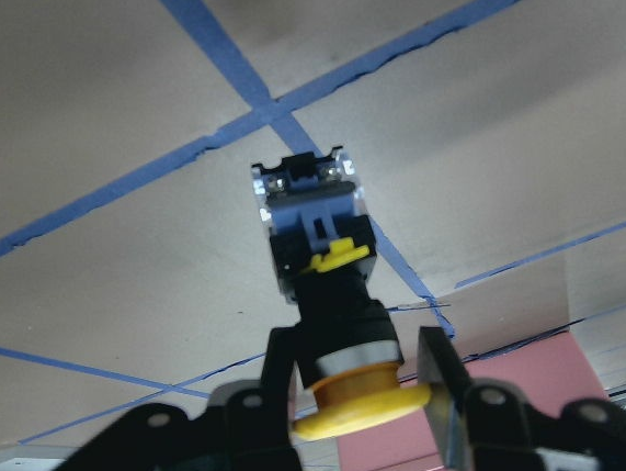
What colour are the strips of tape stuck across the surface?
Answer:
Blue
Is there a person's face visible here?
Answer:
No
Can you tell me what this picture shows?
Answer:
A dark gripper is around a black device with a yellow end and a small yellow lever, above a pale surface marked with lines of blue tape, with a pink patch near the lower right.
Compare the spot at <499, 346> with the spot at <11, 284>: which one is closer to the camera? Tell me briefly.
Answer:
The spot at <11, 284>, by the look of it.
